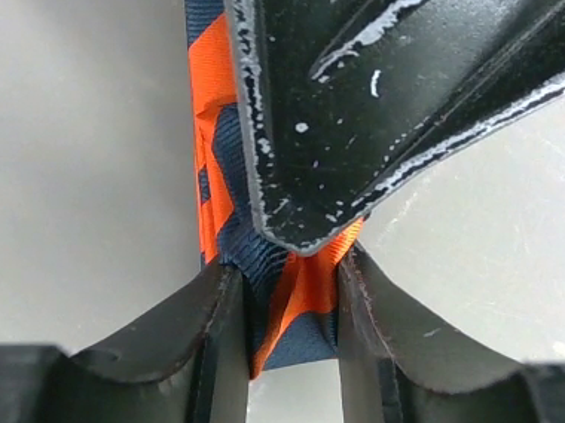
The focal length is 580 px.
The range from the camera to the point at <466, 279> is 166 millimeters.
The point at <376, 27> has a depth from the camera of 73 millimeters.
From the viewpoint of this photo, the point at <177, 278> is 166 millimeters away.
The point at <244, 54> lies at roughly 75 millimeters from the camera.
